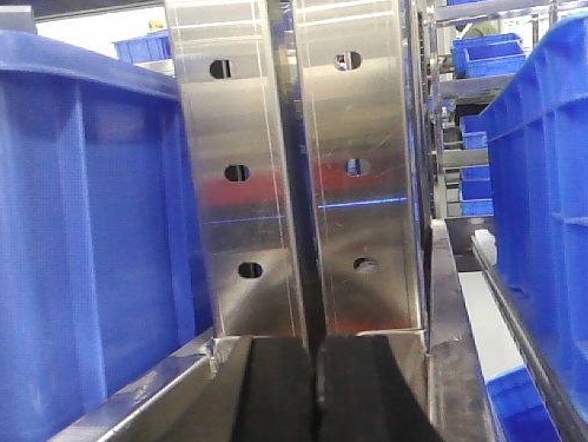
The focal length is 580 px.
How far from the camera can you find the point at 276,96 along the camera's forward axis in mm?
275

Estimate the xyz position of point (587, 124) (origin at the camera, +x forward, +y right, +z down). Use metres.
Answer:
(0.234, 0.118, -0.039)

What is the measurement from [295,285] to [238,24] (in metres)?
0.134

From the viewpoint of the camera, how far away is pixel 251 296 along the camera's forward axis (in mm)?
314

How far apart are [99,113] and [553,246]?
231 millimetres

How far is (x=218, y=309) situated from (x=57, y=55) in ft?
0.511

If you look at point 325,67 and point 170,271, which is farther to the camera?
point 170,271

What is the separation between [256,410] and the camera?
0.092 meters

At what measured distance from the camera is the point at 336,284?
309 mm

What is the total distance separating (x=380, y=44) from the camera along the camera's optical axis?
26.4 cm

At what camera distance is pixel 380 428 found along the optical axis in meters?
0.084

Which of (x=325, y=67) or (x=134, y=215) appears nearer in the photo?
(x=325, y=67)

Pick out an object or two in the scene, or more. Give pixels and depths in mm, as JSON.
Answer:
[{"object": "blue bin", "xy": [55, 235], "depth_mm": 256}]

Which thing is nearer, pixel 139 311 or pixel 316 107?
pixel 316 107

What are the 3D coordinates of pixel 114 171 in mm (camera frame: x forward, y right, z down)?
(290, -89, -24)

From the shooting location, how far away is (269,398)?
0.095 m

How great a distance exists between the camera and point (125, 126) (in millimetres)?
295
